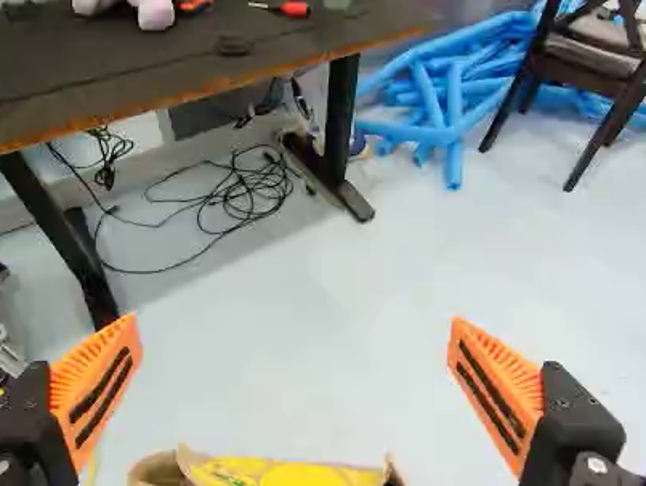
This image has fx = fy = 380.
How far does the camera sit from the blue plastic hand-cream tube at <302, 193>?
not in the image
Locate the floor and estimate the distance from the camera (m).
<409, 249>, 1.30 m
